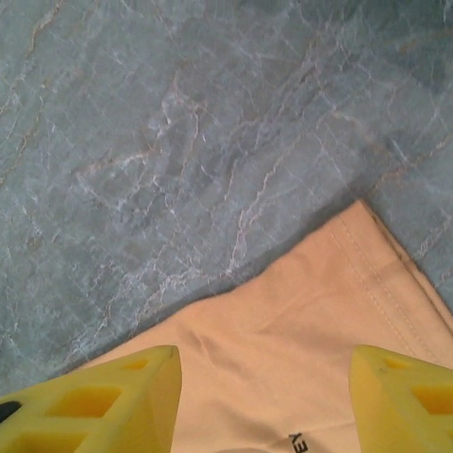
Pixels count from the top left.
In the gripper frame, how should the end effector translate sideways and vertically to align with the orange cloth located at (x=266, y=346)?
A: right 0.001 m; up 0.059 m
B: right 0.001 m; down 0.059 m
B

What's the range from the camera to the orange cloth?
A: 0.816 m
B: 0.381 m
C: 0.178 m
C

